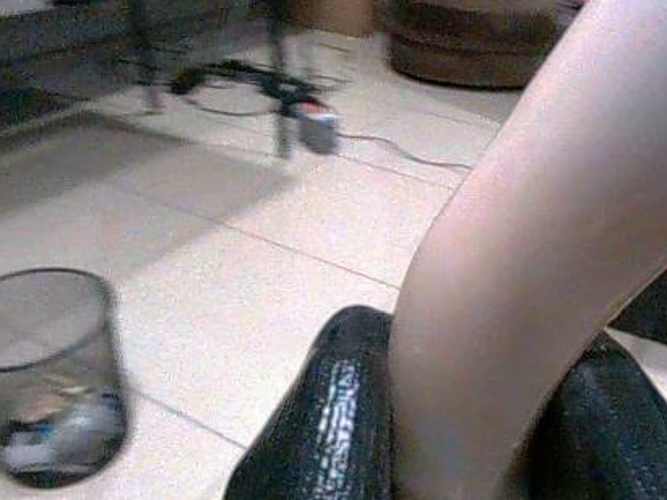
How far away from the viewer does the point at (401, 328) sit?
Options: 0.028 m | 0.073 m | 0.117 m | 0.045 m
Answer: 0.073 m
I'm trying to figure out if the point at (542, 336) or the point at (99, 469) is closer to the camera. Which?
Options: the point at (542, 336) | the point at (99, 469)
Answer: the point at (542, 336)
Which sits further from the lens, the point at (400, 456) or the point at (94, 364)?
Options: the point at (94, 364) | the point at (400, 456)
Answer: the point at (94, 364)
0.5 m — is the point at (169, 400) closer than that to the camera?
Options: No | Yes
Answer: No
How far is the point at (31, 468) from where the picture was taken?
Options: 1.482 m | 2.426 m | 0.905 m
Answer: 0.905 m
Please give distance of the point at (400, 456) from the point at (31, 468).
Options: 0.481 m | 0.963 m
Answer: 0.963 m
